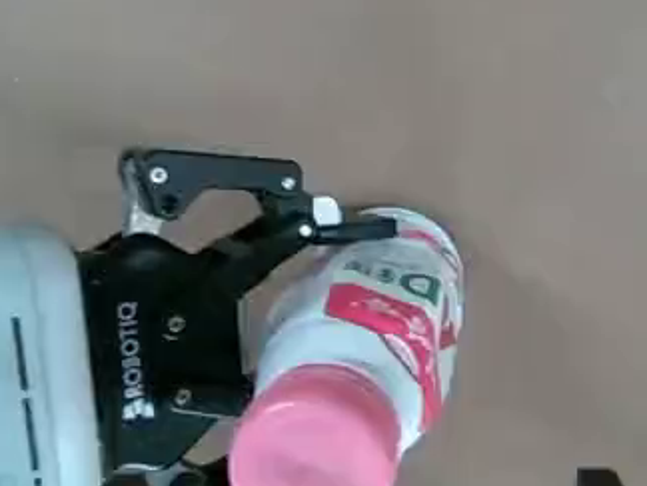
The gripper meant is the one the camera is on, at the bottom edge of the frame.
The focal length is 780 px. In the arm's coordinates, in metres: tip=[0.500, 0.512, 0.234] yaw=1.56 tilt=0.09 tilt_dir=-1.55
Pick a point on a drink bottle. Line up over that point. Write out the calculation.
Drink bottle: at (370, 349)
Spot straight below the gripper: (385, 432)
Offset right in the picture ≈ -0.008 m
Offset up in the picture ≈ 0.012 m
Picture right, in the arm's axes = (cos(yaw), sin(yaw)) = (cos(1.56), sin(1.56)) = (0.011, 1.000)
Picture up, in the arm's axes = (-sin(yaw), cos(yaw)) = (-1.000, 0.011)
Move = offset right × picture right + offset up × picture up = -0.008 × (0.011, 1.000) + 0.012 × (-1.000, 0.011) = (-0.012, -0.008) m
Target = tip + move = (0.500, 0.512) + (-0.012, -0.008) = (0.488, 0.504) m
Length of the move = √((-0.012)² + (-0.008)²) = 0.014 m
Lined up already (within 0.02 m)? 0.014 < 0.02, so yes
